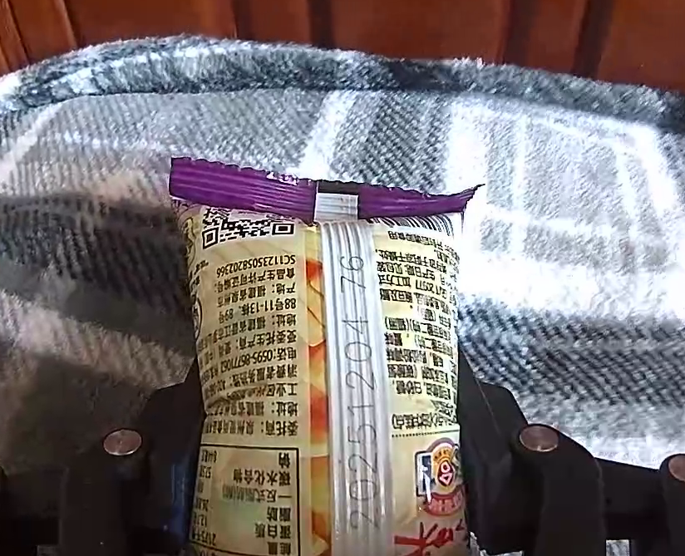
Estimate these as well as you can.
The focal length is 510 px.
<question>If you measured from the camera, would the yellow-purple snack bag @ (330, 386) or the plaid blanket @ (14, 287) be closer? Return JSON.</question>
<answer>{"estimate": "yellow-purple snack bag"}</answer>
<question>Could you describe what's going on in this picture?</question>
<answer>A small yellow packet with a purple crimped end is seen from the back, between the black jaws of a gripper. Its printed text appears upside down, and a pale seam runs down its middle. Behind it are a grey and white plaid fabric and a reddish-brown wooden surface.</answer>
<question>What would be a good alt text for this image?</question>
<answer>A yellow and purple packet with upside-down Chinese text, held by a black gripper above a plaid fabric.</answer>
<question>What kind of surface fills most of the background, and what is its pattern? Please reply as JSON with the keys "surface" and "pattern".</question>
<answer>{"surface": "soft fabric, like a blanket", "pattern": "grey and white plaid"}</answer>
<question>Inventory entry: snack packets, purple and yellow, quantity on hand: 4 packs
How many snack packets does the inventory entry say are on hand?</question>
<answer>The inventory entry lists 4 packs on hand.</answer>
